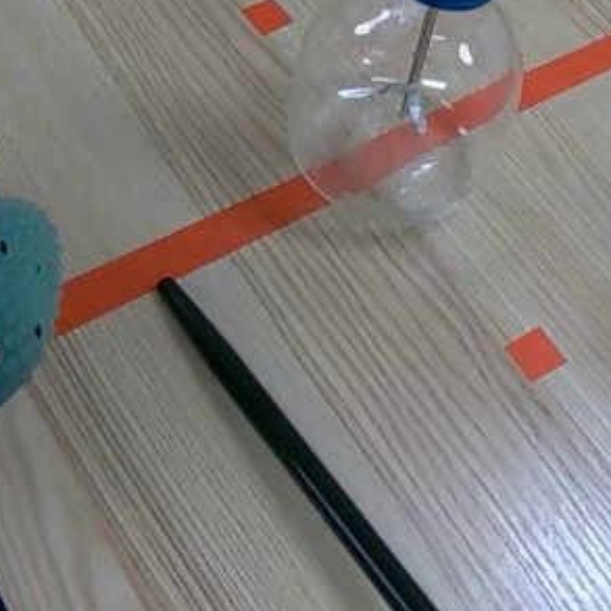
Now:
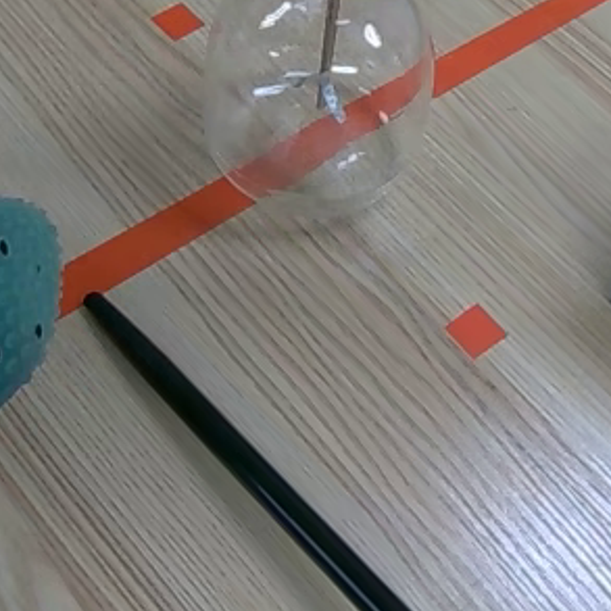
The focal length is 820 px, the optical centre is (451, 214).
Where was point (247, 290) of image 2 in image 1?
[314, 291]
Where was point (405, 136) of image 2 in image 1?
[481, 152]
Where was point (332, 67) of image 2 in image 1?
[421, 80]
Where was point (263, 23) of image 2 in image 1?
[357, 30]
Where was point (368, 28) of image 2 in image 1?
[462, 46]
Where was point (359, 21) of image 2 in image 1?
[455, 39]
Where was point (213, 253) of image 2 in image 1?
[285, 250]
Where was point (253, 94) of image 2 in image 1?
[336, 96]
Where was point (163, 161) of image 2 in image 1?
[243, 154]
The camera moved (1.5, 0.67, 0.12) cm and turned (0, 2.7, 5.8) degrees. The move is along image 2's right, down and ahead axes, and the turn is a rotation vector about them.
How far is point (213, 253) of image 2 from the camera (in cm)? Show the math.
Match in image 1: (285, 250)
Lens distortion: small
Without the rotation = (285, 250) rotated by (0, -2.7, -5.8) degrees = (249, 269)
Parallax in x = 249 - 213 = 36 px
Pixels from centre = 249 - 451 = -202 px
Depth = (focal length * move right - pixels from centre * move ahead) / parallax = (820 * 1.5 - (-202) * 0.12) / 36 = (1230 - (-24.24)) / 36 = 1254.24 / 36 = 34.8 cm
